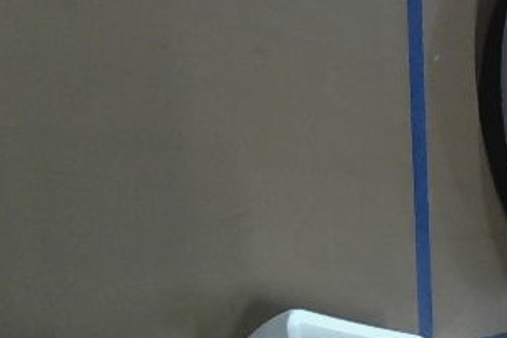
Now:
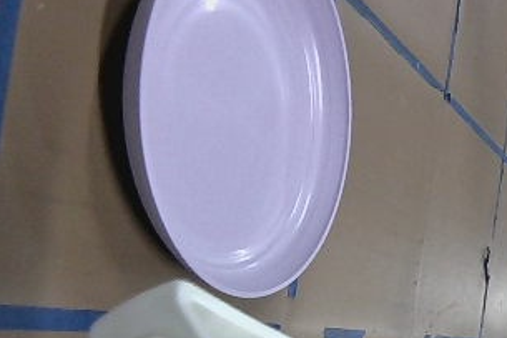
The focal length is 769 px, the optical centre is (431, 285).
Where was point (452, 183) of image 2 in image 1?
out of view
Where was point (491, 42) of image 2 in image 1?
out of view
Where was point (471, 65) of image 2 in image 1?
out of view
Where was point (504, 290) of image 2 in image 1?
out of view
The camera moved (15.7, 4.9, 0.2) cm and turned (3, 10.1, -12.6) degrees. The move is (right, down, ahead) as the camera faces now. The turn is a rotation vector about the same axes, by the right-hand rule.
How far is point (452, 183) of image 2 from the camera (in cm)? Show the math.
Same point in image 1: out of view, so can't triangulate
Estimated depth ≈ 79.2 cm
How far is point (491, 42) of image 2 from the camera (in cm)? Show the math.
Same point in image 1: out of view, so can't triangulate
Estimated depth ≈ 82.3 cm
